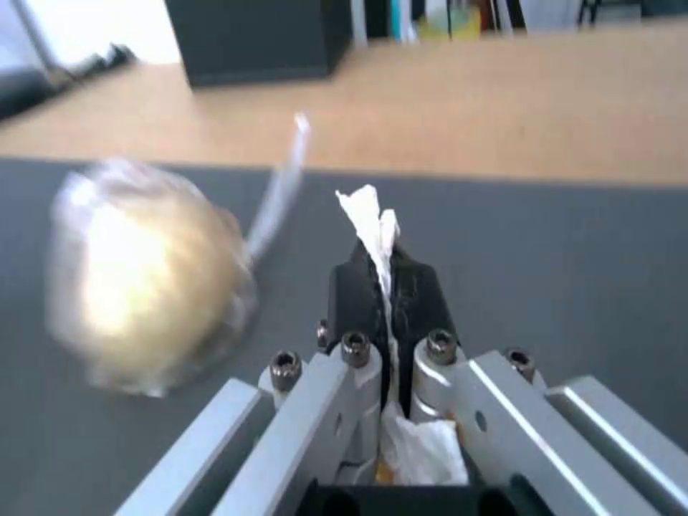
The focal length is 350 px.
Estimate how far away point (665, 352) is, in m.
0.159
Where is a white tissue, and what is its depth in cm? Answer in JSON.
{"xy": [421, 454], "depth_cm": 9.6}
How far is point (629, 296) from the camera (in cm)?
17.9
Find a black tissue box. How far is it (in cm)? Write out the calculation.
Pixel: (233, 40)
Edge pixels: (178, 43), (349, 43)
Size in pixels = 349 - 178 = 171 px
Real size ≈ 21.0 cm
Depth = focal length * real size / size in pixels = 350 * 21.0 / 171 = 43.0 cm
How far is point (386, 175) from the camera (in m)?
0.271
